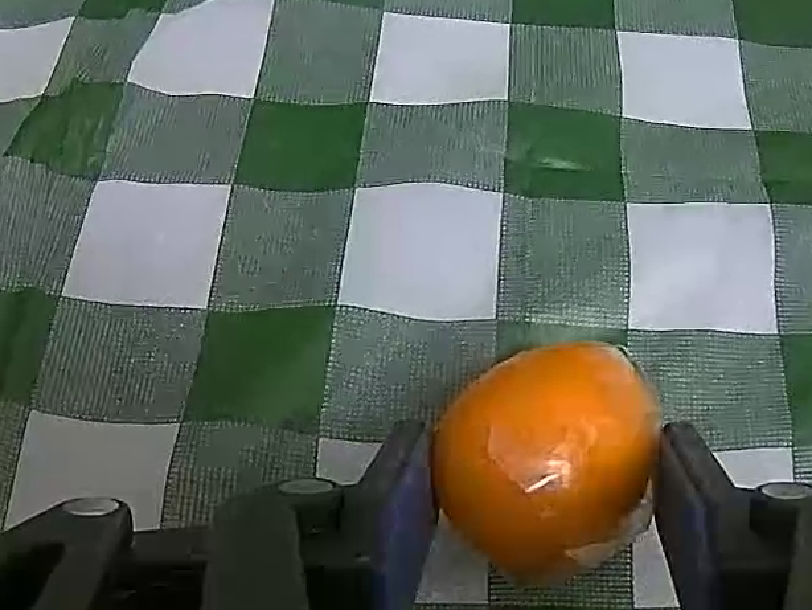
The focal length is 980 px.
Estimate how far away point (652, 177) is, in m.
0.222
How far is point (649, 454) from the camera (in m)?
0.140
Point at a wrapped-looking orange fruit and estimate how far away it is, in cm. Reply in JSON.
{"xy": [545, 455], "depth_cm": 13.4}
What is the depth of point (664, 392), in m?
0.193
